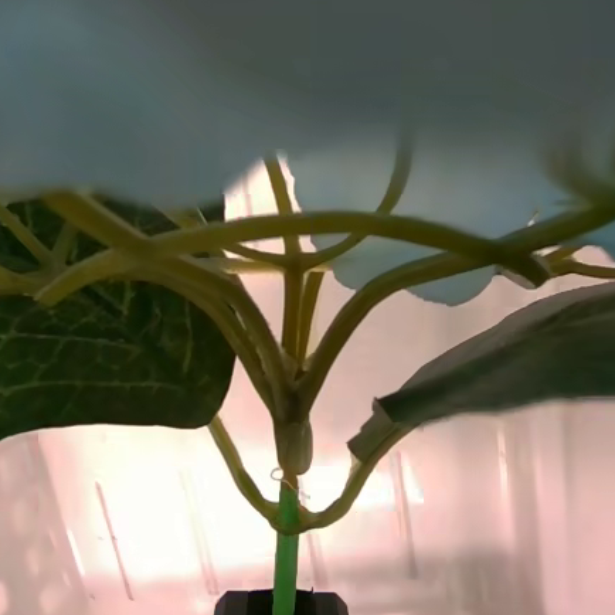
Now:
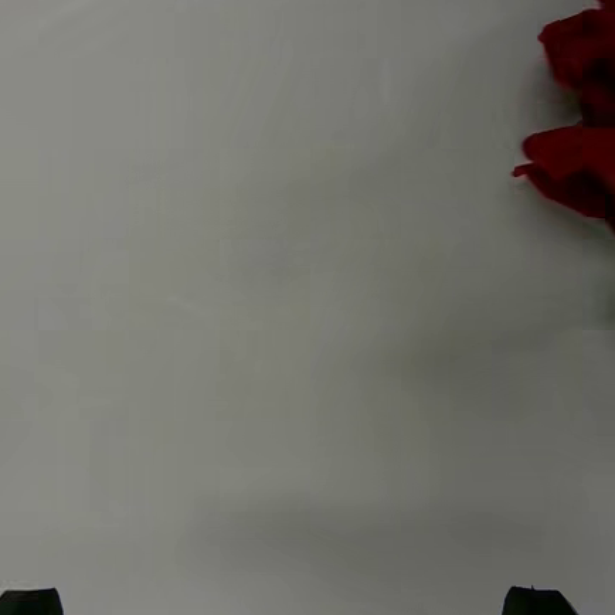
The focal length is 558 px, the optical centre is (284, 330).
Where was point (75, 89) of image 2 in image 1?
out of view
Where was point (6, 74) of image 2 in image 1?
out of view
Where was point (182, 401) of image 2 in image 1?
out of view
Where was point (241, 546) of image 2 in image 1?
out of view
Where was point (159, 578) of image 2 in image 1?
out of view
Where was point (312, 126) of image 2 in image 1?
out of view
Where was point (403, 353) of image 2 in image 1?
out of view
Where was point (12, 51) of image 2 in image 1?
out of view
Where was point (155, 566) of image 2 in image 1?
out of view
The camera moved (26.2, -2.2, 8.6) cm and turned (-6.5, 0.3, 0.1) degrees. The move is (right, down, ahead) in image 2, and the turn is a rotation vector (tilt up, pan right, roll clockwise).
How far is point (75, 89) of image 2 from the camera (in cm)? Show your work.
In image 1: out of view, so can't triangulate
Estimated depth ≈ 14.5 cm
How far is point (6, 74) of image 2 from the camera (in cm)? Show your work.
In image 1: out of view, so can't triangulate
Estimated depth ≈ 14.6 cm
